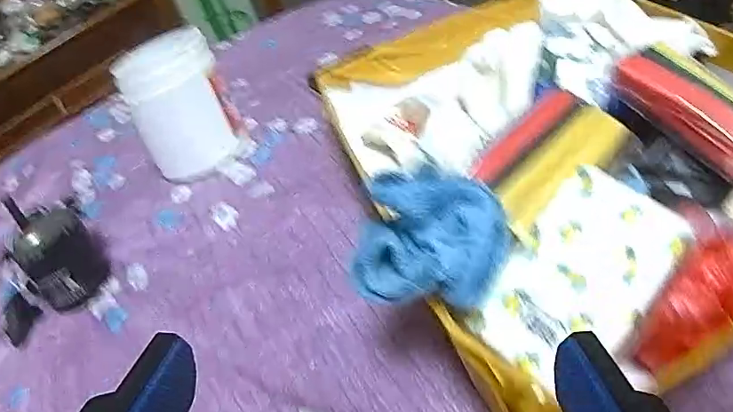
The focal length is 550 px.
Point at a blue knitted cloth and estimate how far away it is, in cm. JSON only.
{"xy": [433, 236], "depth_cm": 17.4}
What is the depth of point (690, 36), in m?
0.265
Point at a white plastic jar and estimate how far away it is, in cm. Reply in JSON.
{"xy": [175, 103], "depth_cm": 40.2}
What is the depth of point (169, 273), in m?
0.332
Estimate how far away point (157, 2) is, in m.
1.158
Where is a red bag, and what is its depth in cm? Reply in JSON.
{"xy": [713, 298], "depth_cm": 16.1}
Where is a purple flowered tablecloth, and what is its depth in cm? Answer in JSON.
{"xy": [268, 320], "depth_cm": 27.3}
